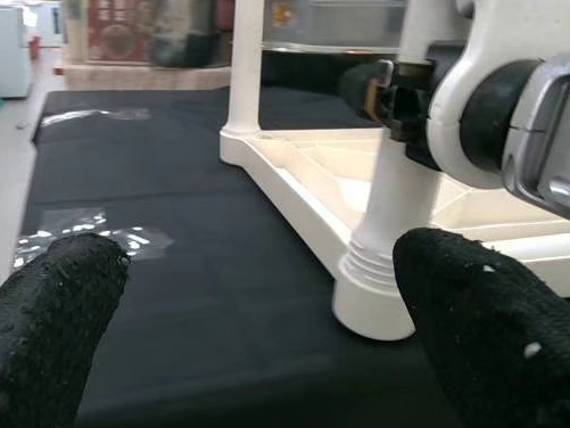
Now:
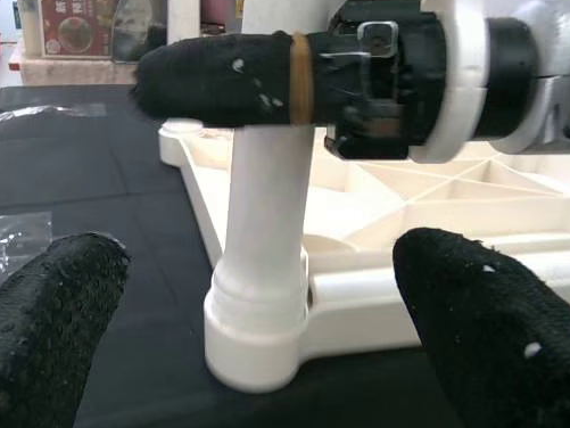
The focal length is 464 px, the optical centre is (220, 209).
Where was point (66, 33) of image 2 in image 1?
[108, 40]
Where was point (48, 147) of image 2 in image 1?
[97, 148]
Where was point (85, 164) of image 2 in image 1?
[132, 165]
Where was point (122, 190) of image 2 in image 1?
[167, 190]
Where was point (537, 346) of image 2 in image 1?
on the gripper
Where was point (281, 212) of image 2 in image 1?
moved
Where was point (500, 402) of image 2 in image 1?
on the gripper
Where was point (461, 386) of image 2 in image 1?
on the gripper
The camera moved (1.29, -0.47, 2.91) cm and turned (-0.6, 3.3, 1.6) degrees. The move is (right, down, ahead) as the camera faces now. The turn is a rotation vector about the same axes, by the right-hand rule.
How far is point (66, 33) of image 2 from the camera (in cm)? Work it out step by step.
Match in image 1: (108, 40)
Lens distortion: small
Without the rotation = (108, 40) rotated by (0.6, -3.3, -1.6) degrees = (74, 35)
Shift in x = 74 - 66 = 8 px, too small to triangulate
Estimated depth ≈ 127.8 cm
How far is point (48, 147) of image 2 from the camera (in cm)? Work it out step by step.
Match in image 1: (97, 148)
Lens distortion: small
Without the rotation = (97, 148) rotated by (0.6, -3.3, -1.6) degrees = (66, 146)
Shift in x = 66 - 48 = 18 px
Pixels from centre = 66 - 220 = -154 px
Depth = (focal length × move right - pixels from centre × move ahead) / shift = (464 × 1.29 - (-154) × 2.91) / 18 = (598.56 - (-448.14)) / 18 = 1046.7 / 18 = 58.2 cm
